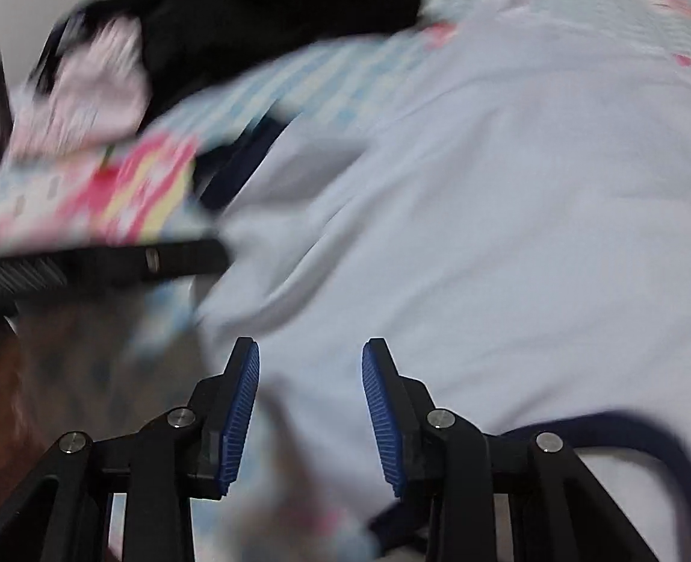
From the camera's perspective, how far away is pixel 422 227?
169mm

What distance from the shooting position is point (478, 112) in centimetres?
21.4

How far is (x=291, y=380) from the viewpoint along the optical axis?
155 mm

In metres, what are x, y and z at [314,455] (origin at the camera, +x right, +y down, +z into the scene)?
(-0.011, 0.070, 0.138)

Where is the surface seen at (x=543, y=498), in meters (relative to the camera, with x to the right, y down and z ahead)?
(0.040, 0.044, 0.057)

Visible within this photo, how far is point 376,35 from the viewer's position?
31.2 cm

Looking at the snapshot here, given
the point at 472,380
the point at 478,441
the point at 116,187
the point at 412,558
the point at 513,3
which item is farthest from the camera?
the point at 513,3

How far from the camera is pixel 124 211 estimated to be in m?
0.226

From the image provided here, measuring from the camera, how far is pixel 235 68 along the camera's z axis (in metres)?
0.289

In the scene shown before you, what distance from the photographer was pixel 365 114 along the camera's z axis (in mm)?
245

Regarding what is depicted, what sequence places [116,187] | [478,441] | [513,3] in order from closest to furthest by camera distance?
[478,441], [116,187], [513,3]

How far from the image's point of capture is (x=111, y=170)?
256 mm

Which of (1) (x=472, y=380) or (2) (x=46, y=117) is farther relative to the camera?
(2) (x=46, y=117)

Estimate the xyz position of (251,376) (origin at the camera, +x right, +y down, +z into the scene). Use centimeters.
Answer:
(-2.7, 2.9, 10.5)

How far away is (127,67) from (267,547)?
37.8 centimetres

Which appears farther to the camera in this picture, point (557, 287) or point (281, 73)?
point (281, 73)

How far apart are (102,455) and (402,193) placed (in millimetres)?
166

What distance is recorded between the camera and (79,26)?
23.5 centimetres

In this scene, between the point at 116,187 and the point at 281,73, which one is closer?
the point at 116,187

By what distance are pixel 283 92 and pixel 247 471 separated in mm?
274

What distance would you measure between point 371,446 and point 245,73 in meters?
0.321

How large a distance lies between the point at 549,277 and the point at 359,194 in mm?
101

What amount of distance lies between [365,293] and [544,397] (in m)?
0.090
